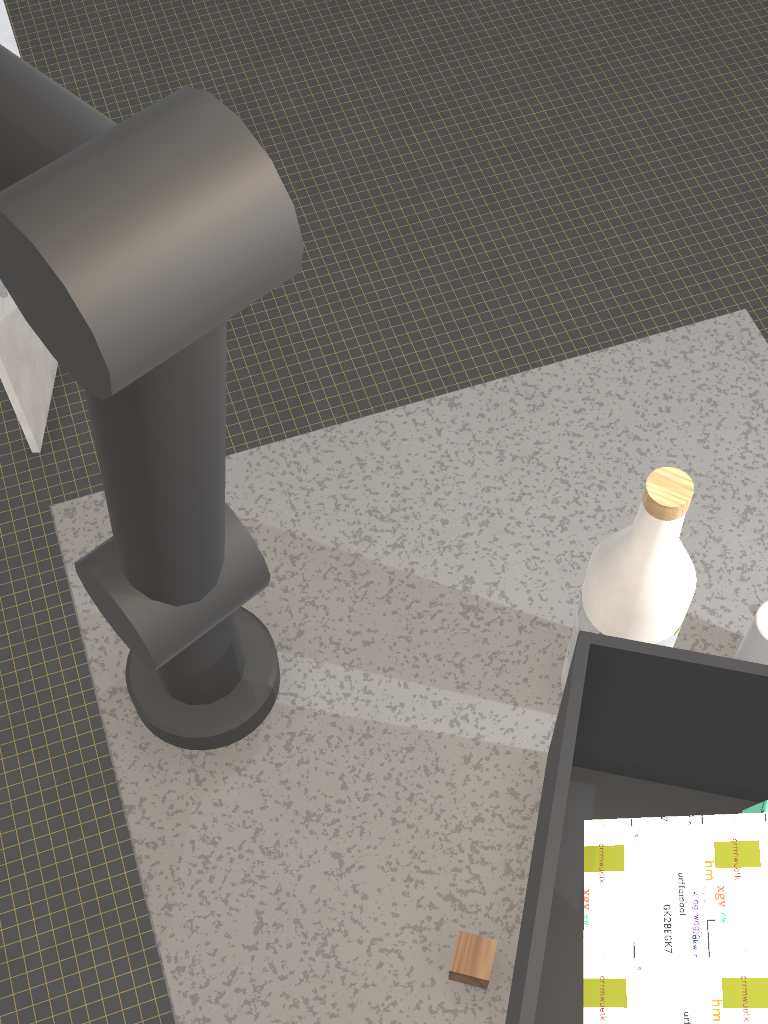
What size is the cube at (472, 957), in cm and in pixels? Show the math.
Actual size ≈ 3.7 cm
Edge pixels: (467, 984), (478, 935)
Size in pixels = sqrt((478 - 467)^2 + (984 - 935)^2) = 50 px
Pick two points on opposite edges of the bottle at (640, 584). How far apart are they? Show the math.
Actual size ≈ 7.4 cm
Edge pixels: (587, 571), (692, 597)
Size in pixels = sqrt((692 - 587)^2 + (597 - 571)^2) = 108 px
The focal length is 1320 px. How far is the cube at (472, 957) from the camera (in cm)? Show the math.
Distance = focal length * actual size / size in pixels = 1320 * 3.7 / 50 = 97.7 cm
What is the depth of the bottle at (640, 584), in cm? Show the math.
Distance = focal length * actual size / size in pixels = 1320 * 7.4 / 108 = 90.4 cm
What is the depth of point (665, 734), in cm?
95.9
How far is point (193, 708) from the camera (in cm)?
104.3
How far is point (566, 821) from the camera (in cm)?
102.4
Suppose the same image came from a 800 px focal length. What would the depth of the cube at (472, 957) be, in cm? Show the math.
Distance = focal length * actual size / size in pixels = 800 * 3.7 / 50 = 59.2 cm
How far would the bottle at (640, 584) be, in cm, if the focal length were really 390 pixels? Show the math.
Distance = focal length * actual size / size in pixels = 390 * 7.4 / 108 = 26.7 cm
